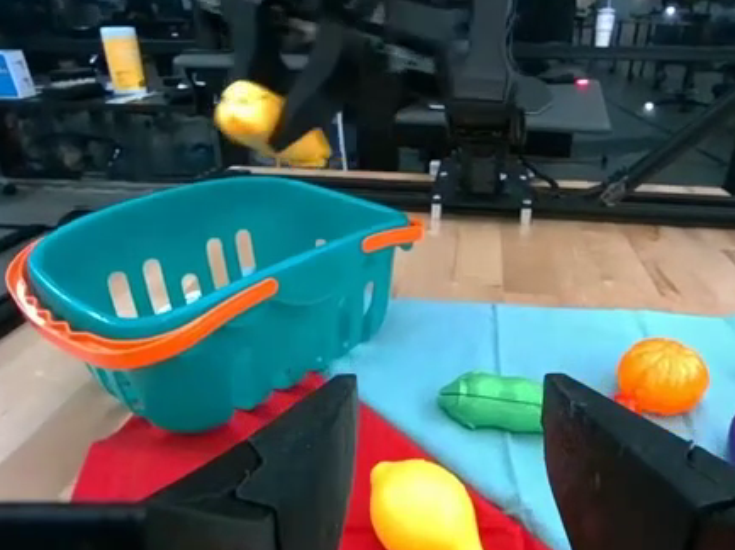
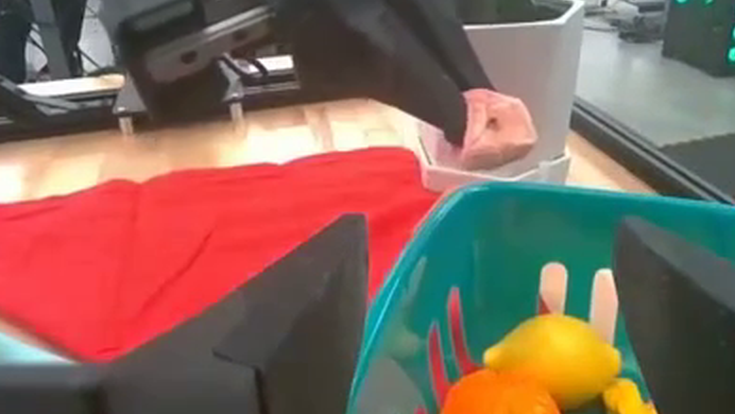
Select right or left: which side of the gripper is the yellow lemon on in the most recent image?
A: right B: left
A

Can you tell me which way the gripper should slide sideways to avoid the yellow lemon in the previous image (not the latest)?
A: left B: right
B

